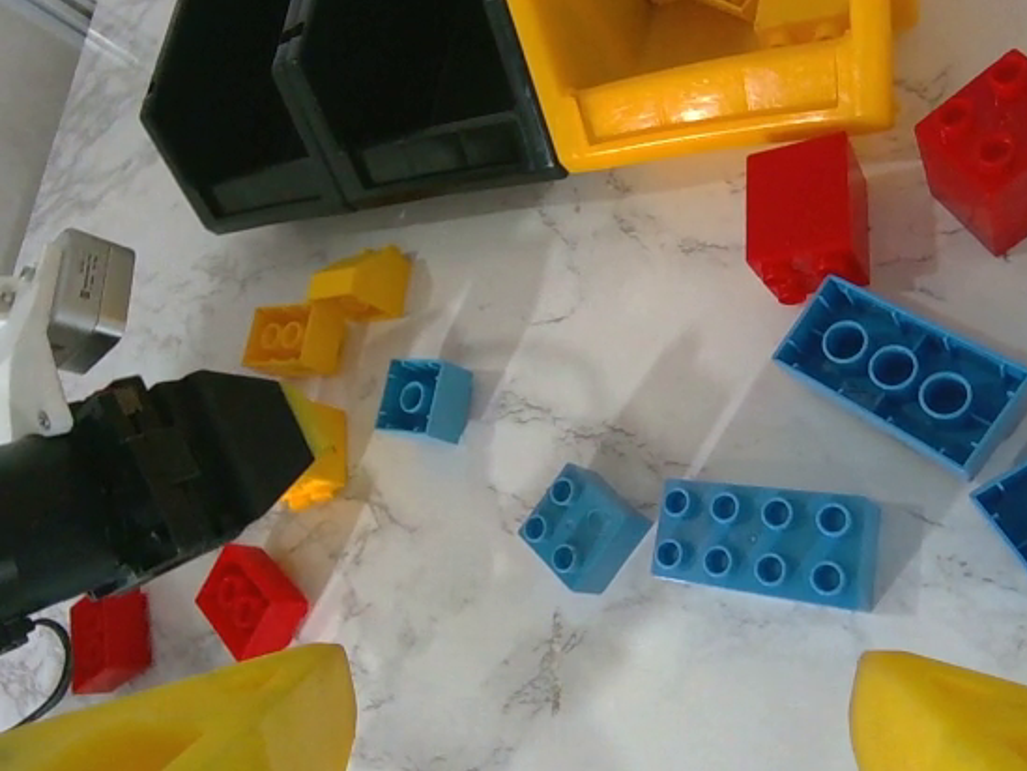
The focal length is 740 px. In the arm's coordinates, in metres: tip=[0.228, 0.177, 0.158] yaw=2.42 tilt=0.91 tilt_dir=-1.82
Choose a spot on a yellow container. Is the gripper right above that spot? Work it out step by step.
Yellow container: pixel (711, 88)
Going straight down, the gripper lands at: (863, 678)
Offset right in the picture: about -0.017 m
Offset up in the picture: about 0.181 m
Picture right, in the arm's axes = (cos(yaw), sin(yaw)) = (cos(2.42), sin(2.42)) = (-0.751, 0.661)
Picture up, in the arm's axes = (-sin(yaw), cos(yaw)) = (-0.661, -0.751)
Move = offset right * picture right + offset up * picture up = -0.017 * (-0.751, 0.661) + 0.181 * (-0.661, -0.751) = (-0.107, -0.147) m
New position = tip + move = (0.228, 0.177) + (-0.107, -0.147) = (0.121, 0.030) m
Length of the move = sqrt((-0.107)^2 + (-0.147)^2) = 0.182 m
Lined up (within 0.02 m)? 0.182 >= 0.02, so no
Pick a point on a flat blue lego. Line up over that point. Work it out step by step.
Flat blue lego: pixel (766, 543)
Going straight down, the gripper lands at: (863, 678)
Offset right in the picture: about -0.019 m
Offset up in the picture: about 0.037 m
Picture right, in the arm's axes = (cos(yaw), sin(yaw)) = (cos(2.42), sin(2.42)) = (-0.751, 0.661)
Picture up, in the arm's axes = (-sin(yaw), cos(yaw)) = (-0.661, -0.751)
Move = offset right * picture right + offset up * picture up = -0.019 * (-0.751, 0.661) + 0.037 * (-0.661, -0.751) = (-0.010, -0.040) m
New position = tip + move = (0.228, 0.177) + (-0.010, -0.040) = (0.218, 0.137) m
Length of the move = sqrt((-0.010)^2 + (-0.040)^2) = 0.041 m
Lined up to begin with (within 0.02 m)? 0.041 >= 0.02, so no
